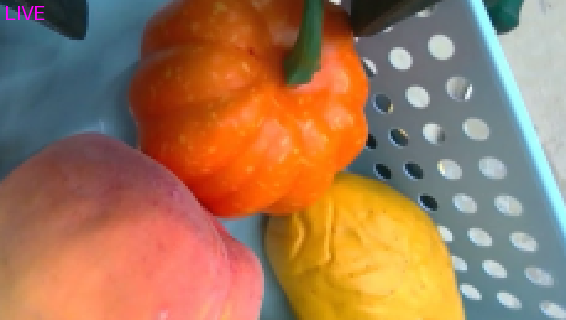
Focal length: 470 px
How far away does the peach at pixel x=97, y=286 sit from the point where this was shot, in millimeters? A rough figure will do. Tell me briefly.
Depth: 86 millimeters.
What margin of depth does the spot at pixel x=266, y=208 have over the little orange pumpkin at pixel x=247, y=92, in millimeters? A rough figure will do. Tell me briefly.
By about 29 millimeters.
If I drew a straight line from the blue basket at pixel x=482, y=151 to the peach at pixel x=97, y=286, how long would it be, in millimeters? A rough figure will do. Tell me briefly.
Estimated: 128 millimeters.
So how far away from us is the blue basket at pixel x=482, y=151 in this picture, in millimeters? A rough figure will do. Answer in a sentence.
I'd say 162 millimeters.
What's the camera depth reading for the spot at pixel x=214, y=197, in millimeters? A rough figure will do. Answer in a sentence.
The spot at pixel x=214, y=197 sits about 129 millimeters away.
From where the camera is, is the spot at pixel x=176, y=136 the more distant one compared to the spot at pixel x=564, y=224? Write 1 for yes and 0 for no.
0
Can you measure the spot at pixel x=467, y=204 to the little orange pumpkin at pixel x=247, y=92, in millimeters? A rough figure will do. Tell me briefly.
roughly 103 millimeters
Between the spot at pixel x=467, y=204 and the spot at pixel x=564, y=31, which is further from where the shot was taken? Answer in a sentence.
It's the spot at pixel x=564, y=31.
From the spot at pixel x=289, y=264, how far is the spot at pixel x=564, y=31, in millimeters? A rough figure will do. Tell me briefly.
About 259 millimeters apart.
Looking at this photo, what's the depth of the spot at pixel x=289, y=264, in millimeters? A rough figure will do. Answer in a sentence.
It's 171 millimeters away.
